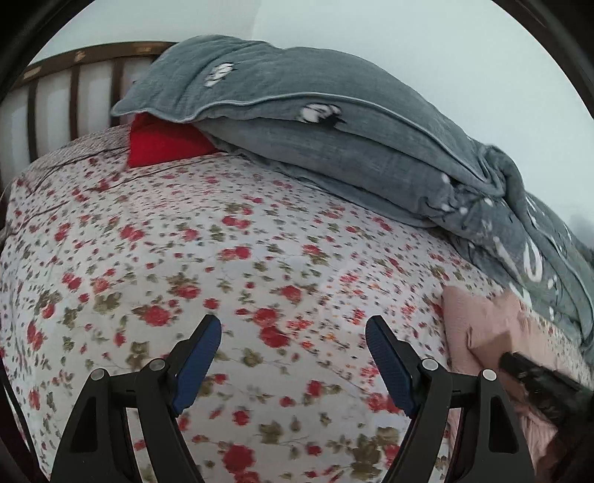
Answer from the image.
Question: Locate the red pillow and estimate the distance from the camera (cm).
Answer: (163, 145), 42.3 centimetres

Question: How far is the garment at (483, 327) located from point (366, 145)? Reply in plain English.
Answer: Somewhere around 31.6 centimetres.

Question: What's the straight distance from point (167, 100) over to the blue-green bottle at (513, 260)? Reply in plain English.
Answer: No blue-green bottle in view, so I can't say.

